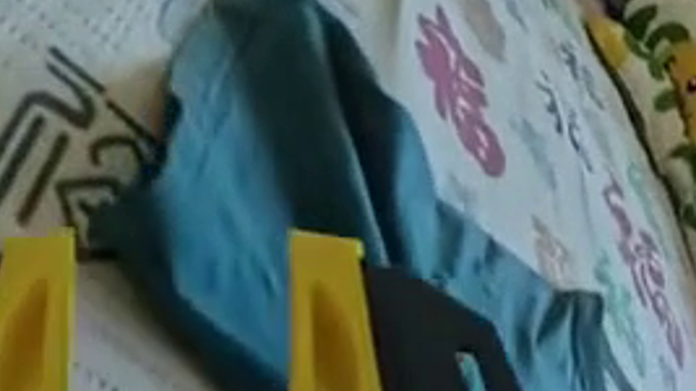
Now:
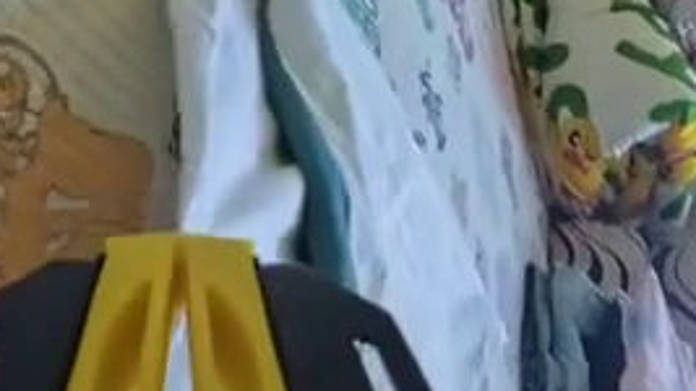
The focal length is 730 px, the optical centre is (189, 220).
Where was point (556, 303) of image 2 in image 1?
out of view
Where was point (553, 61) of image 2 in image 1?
out of view
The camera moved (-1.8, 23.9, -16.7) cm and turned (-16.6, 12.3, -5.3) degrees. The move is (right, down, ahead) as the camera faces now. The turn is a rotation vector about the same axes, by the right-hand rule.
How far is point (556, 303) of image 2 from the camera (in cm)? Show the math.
Match in image 1: out of view, so can't triangulate
Estimated depth ≈ 126.0 cm
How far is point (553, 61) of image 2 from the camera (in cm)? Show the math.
Match in image 1: out of view, so can't triangulate
Estimated depth ≈ 156.4 cm
